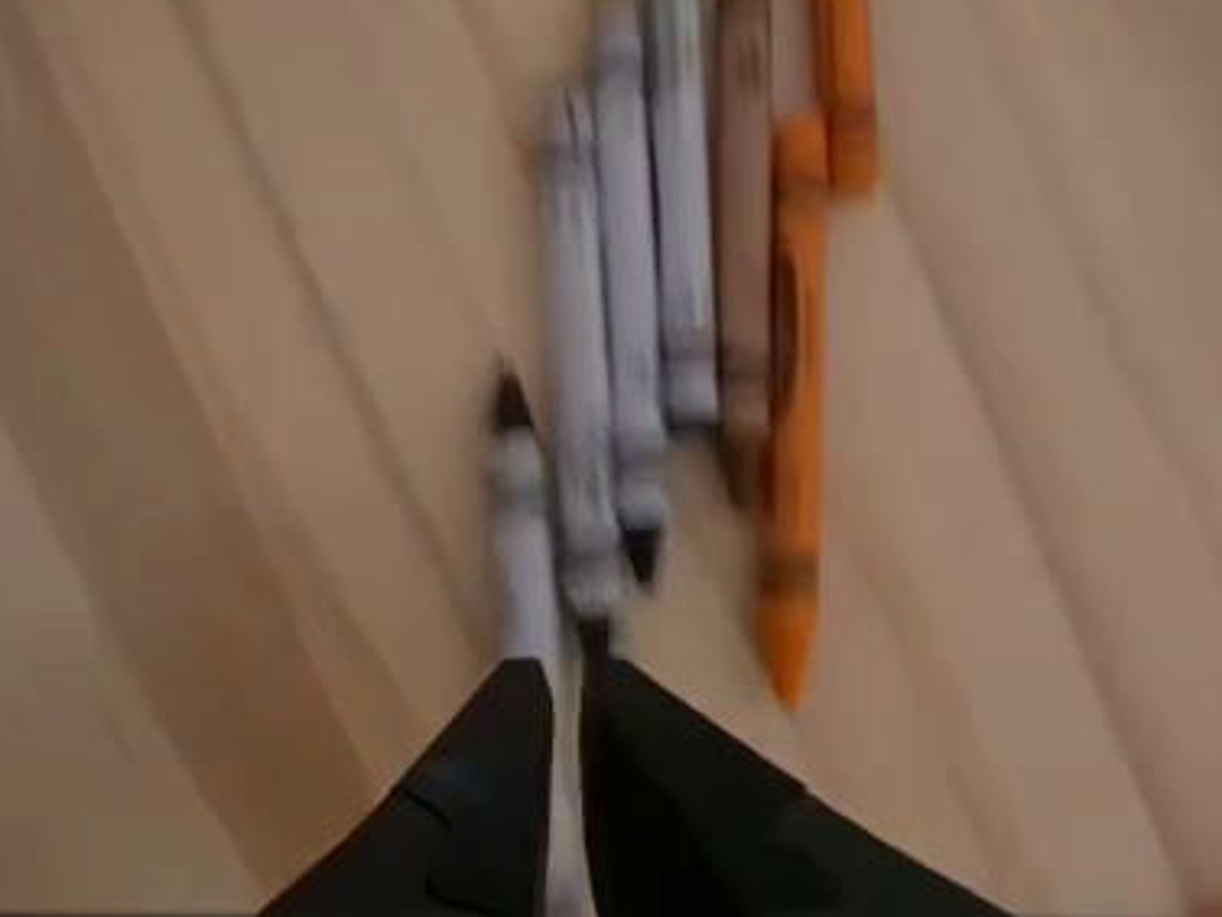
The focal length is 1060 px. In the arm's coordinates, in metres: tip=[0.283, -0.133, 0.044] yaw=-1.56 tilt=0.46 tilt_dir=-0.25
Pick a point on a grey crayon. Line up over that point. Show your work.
Grey crayon: at (521, 534)
Going straight down, the gripper lands at: (489, 674)
Gap right in the image ≈ 0.005 m
Gap up in the image ≈ 0.021 m
Image right, in the arm's axes = (cos(yaw), sin(yaw)) = (cos(-1.56), sin(-1.56)) = (0.011, -1.000)
Image up, in the arm's axes = (-sin(yaw), cos(yaw)) = (1.000, 0.011)
Move = gap right × image right + gap up × image up = 0.005 × (0.011, -1.000) + 0.021 × (1.000, 0.011) = (0.021, -0.005) m
New position = tip + move = (0.283, -0.133) + (0.021, -0.005) = (0.304, -0.138) m
Distance to move = √(0.021² + (-0.005)²) = 0.022 m
Lined up before moving (within 0.02 m)? 0.022 ≥ 0.02, so no
